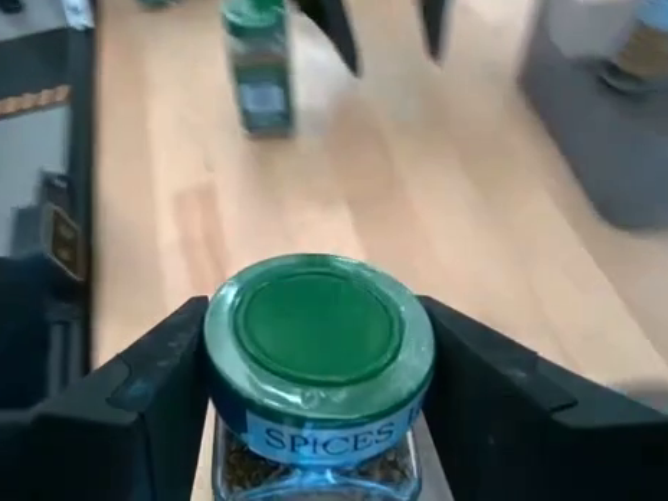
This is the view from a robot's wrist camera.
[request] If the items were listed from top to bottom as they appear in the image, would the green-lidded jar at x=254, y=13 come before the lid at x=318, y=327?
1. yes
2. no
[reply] 1
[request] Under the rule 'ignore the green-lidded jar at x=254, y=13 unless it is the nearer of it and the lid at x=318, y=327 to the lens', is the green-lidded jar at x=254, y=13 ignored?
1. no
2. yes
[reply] 2
